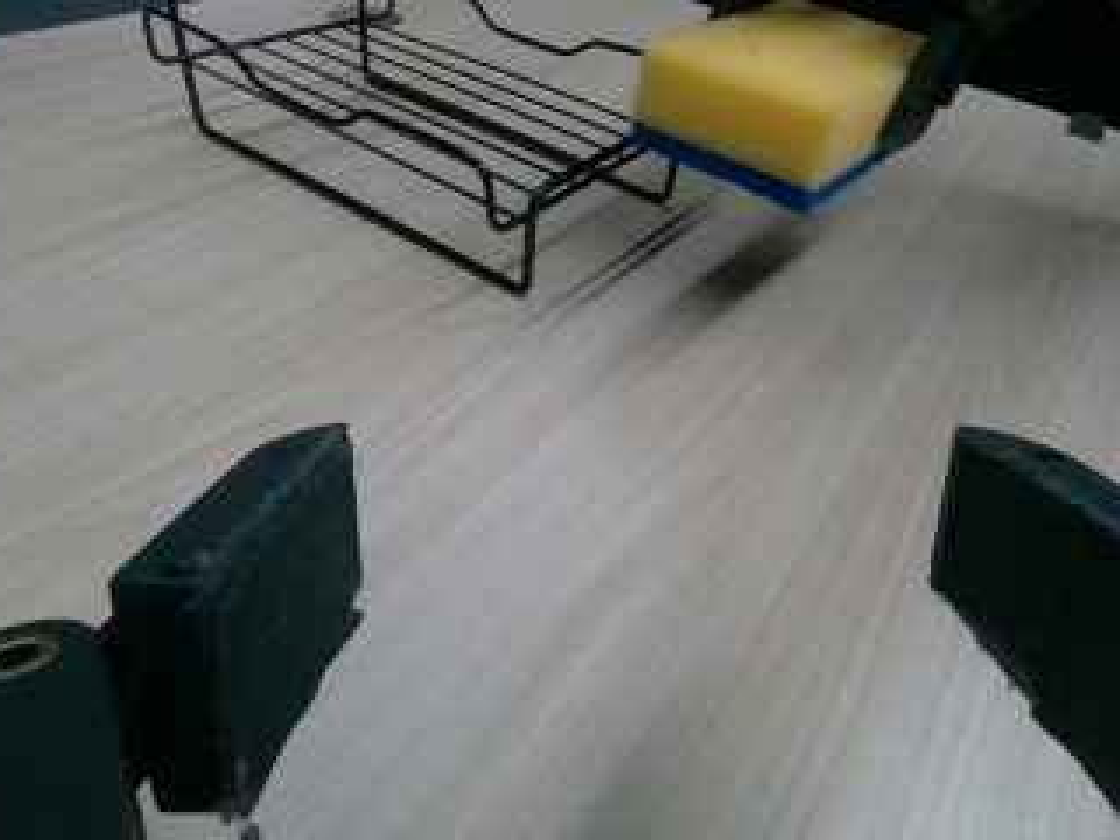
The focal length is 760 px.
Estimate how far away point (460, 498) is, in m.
0.220
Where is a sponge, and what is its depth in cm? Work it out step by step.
Pixel: (768, 85)
Opposite edges: (641, 53), (877, 129)
Size in pixels = sqrt((877 - 641)^2 + (129 - 53)^2) = 248 px
Real size: about 8.0 cm
Distance from the camera = focal length * real size / size in pixels = 760 * 8.0 / 248 = 24.5 cm
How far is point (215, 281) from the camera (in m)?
0.280
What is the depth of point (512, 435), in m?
0.241
